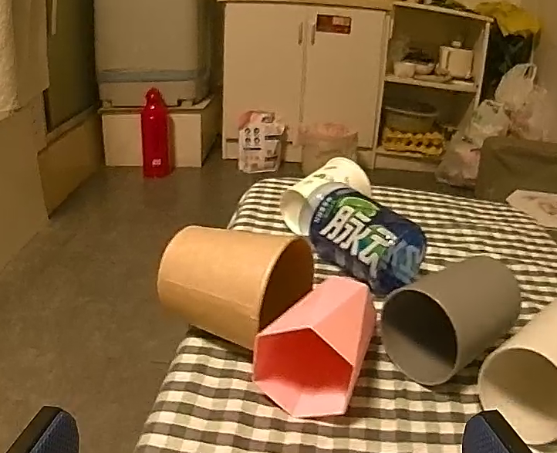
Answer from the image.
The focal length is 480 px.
which one closer to camera, the point at (321, 96) or the brown cup at (224, 284)? brown cup at (224, 284)
How far off is the point at (94, 180) from whoever took this picture, in m? Number only. 1.97
Based on this photo, what's the distance between the point at (355, 402) and the brown cup at (224, 284), in m? Number only. 0.12
what is distance of the point at (411, 107) to the camera
Give it in m. Number only. 2.22
What's the spatial distance between the point at (94, 180) and the point at (321, 96), in m? Number only. 1.06
